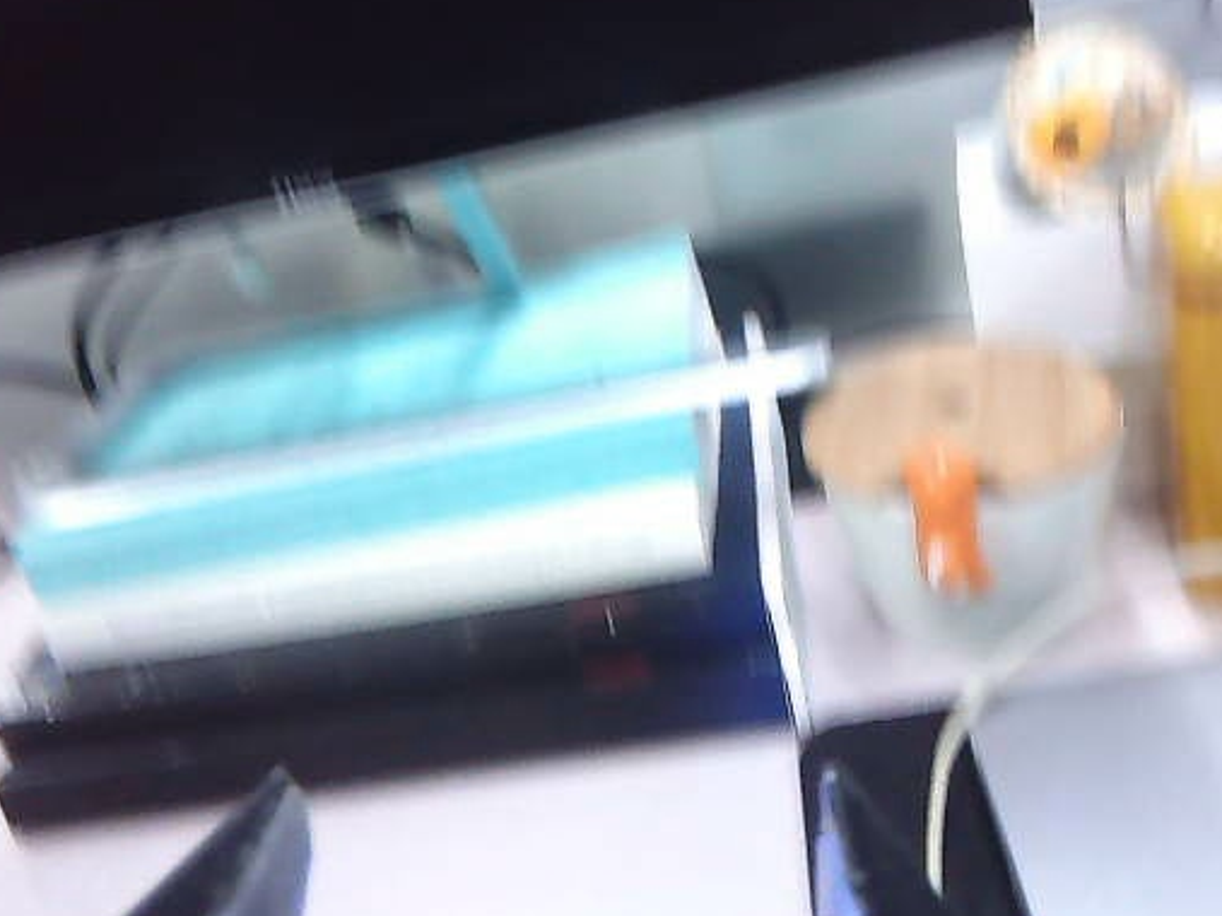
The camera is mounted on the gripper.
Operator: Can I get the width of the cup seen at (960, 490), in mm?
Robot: 93 mm
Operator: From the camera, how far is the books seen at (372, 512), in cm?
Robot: 39.4 cm
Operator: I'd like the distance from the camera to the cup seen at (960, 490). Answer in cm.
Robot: 32.8 cm
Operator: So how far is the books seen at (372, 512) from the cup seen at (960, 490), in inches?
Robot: 8.1 in
